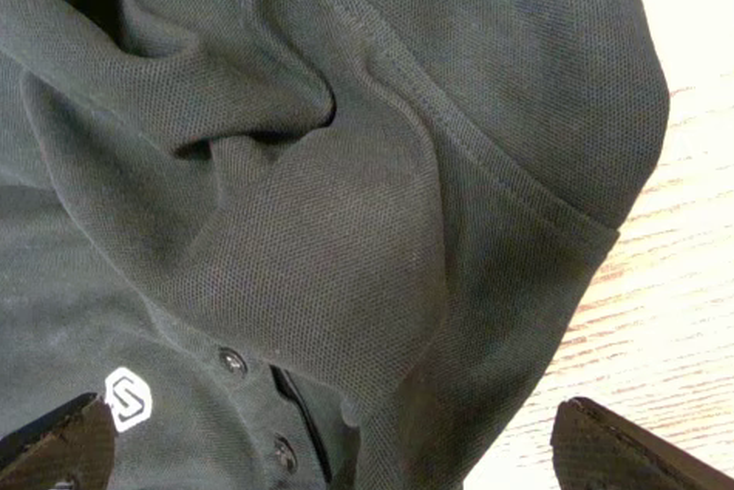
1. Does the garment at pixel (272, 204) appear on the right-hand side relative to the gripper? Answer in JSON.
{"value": false}
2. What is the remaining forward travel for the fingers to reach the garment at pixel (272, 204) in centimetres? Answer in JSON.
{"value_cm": 6.4}
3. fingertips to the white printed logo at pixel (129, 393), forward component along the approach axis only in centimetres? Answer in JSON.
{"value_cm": 7.9}
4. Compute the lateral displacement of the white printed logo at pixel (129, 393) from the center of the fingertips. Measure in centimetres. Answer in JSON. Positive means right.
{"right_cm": -7.9}
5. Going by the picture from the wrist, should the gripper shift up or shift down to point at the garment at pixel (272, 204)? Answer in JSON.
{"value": "up"}
